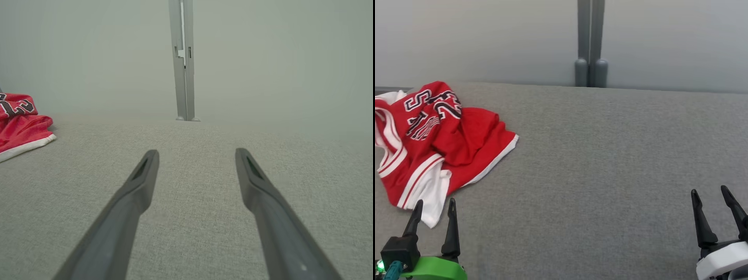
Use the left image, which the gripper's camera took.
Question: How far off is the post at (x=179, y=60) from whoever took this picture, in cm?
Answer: 68.8 centimeters, roughly.

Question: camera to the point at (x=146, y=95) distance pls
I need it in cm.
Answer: It's 79.4 centimeters away.

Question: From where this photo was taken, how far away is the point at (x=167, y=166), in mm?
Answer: Its depth is about 303 millimeters.

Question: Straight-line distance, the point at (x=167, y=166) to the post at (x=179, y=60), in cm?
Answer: Straight line: 50.5 centimeters.

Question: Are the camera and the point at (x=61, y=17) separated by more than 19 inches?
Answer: Yes

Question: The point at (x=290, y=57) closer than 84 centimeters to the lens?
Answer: Yes

